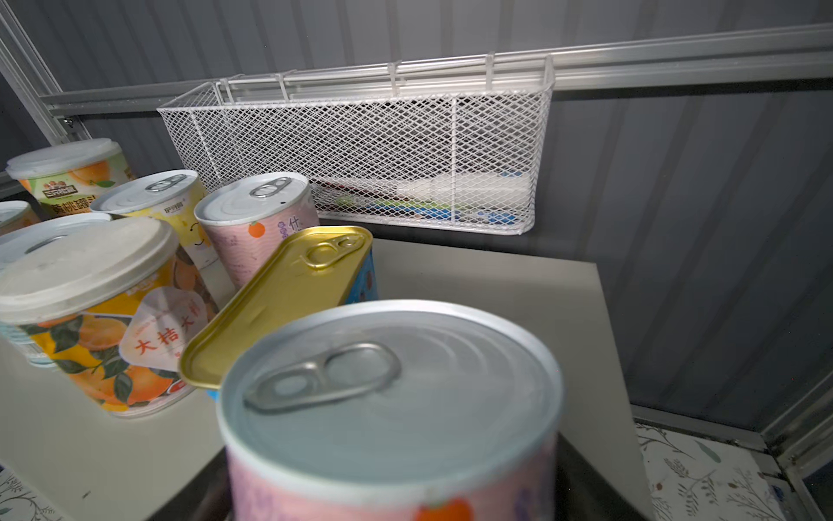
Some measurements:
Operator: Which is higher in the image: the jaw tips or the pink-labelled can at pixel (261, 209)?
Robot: the pink-labelled can at pixel (261, 209)
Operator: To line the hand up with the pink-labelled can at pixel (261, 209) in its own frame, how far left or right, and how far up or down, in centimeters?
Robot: 8.6cm left, 2.7cm up
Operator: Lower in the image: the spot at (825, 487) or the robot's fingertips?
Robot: the spot at (825, 487)
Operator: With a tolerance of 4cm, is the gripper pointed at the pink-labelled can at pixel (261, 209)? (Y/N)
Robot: N
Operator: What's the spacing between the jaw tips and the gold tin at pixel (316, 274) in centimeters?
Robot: 7.7cm
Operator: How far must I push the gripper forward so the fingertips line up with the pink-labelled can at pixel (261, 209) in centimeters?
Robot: 11.8cm
